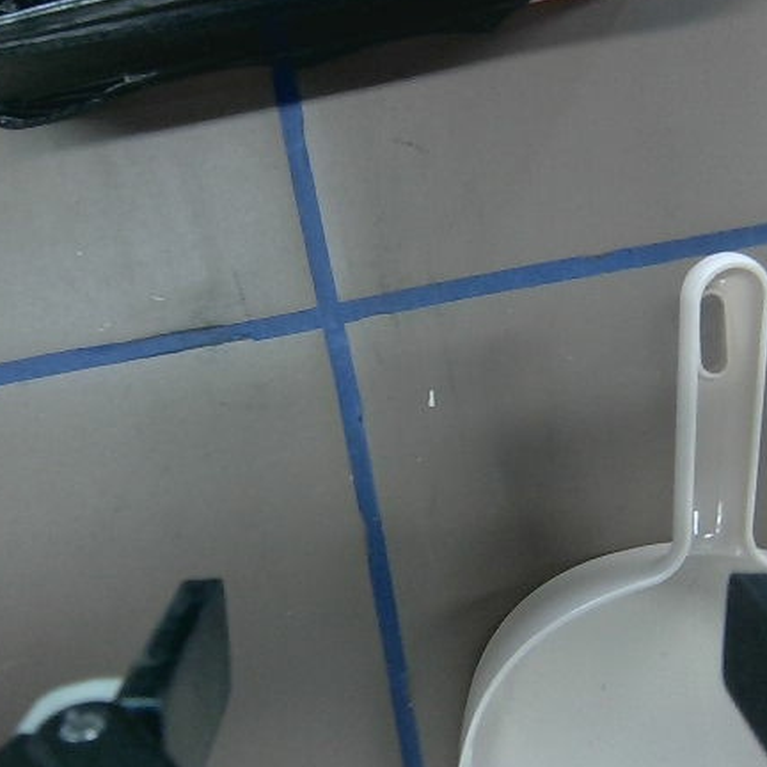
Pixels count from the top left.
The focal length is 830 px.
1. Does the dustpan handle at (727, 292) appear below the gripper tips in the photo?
no
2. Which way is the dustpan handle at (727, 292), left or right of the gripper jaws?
right
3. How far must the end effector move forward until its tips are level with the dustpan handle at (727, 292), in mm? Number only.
251
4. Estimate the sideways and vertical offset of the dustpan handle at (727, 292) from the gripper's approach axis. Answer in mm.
right by 131, then up by 32
